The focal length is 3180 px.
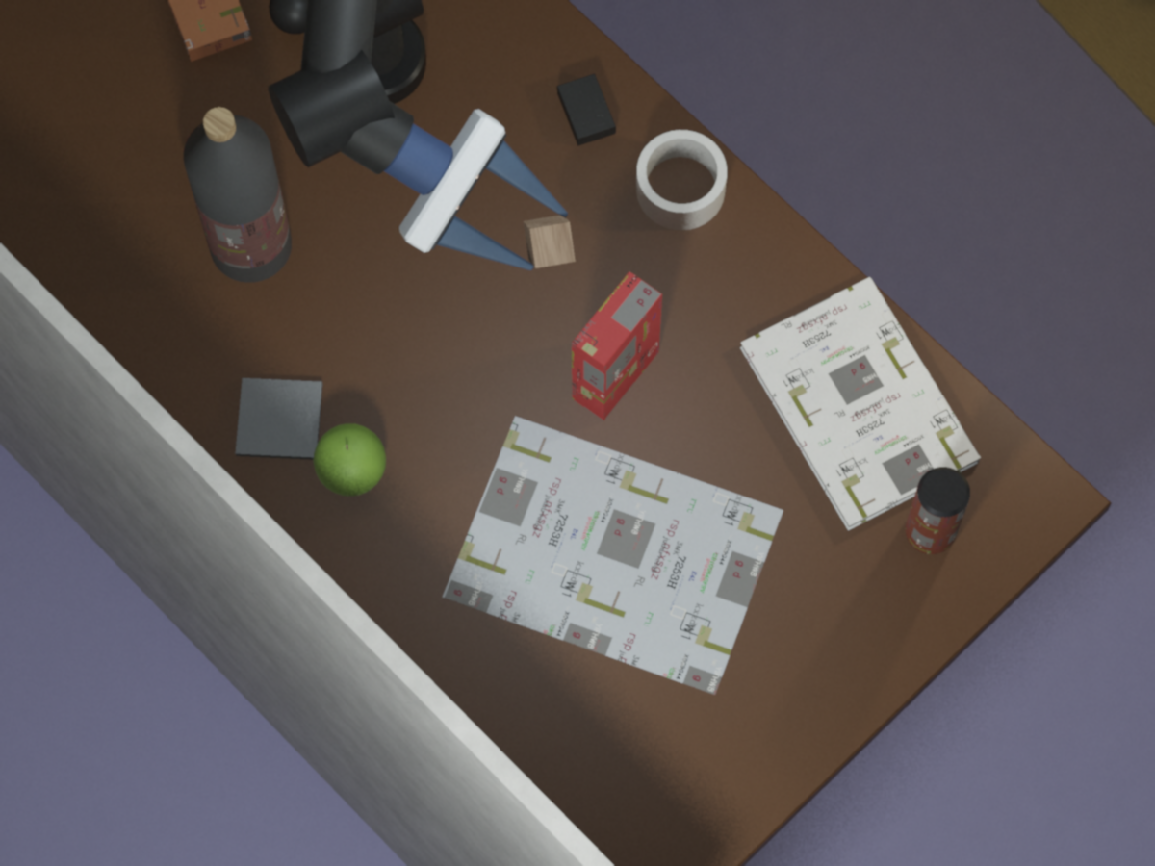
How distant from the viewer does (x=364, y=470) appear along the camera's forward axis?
3.246 m

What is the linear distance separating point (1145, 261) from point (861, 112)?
0.448 m

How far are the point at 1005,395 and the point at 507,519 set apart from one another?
1.243 m

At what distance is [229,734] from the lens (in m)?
4.185

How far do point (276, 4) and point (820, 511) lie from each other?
805 millimetres

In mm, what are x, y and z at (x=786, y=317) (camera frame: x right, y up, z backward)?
(221, 123, -3364)

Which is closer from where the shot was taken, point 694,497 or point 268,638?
point 694,497

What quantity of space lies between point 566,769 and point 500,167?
0.634 metres

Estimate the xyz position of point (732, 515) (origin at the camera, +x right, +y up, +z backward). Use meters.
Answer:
(0.161, -0.085, -3.292)

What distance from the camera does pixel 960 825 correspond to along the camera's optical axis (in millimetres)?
4142

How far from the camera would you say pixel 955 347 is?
4361mm

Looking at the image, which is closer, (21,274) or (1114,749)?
(21,274)

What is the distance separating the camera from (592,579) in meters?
3.269

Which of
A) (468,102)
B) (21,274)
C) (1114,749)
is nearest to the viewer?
(21,274)

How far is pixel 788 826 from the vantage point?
4.142m

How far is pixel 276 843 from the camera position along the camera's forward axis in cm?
413.7

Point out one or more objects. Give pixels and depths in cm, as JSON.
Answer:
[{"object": "book", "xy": [858, 401], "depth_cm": 331.6}]

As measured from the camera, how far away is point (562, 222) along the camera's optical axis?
2990 mm
